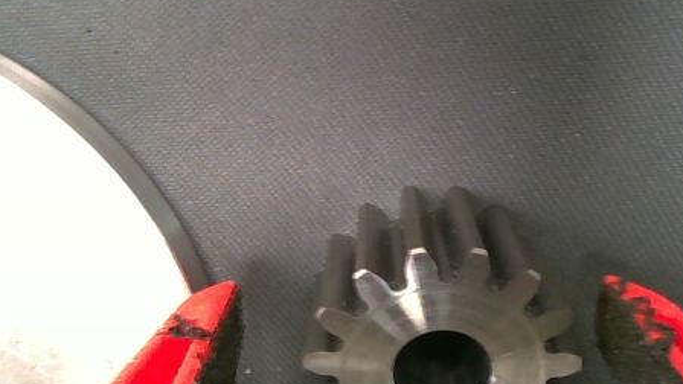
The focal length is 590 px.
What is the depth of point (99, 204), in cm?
10.0
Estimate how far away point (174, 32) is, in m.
0.099
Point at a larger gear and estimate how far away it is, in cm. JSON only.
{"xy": [430, 343], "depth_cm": 9.1}
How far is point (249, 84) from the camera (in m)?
0.101
